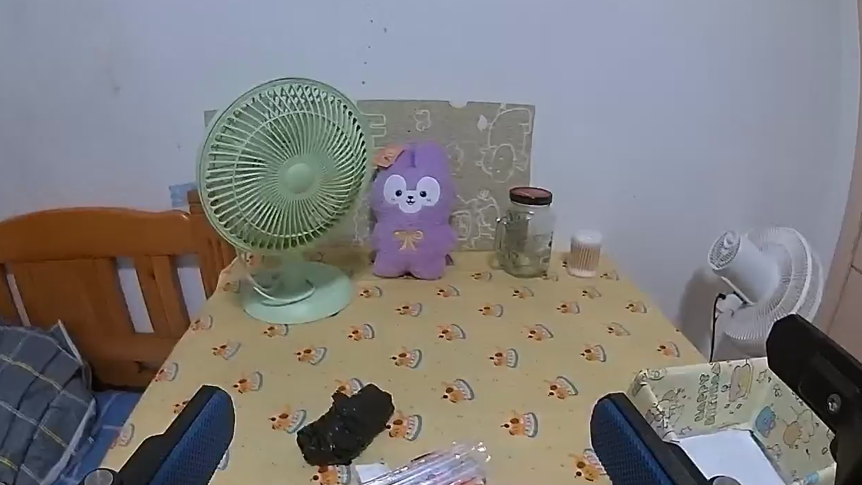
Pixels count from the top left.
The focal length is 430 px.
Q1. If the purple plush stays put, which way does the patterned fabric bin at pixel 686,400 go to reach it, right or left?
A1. left

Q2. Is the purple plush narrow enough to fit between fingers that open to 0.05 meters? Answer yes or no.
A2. no

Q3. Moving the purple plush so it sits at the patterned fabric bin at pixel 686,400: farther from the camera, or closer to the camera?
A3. closer

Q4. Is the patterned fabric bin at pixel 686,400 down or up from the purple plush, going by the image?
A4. down

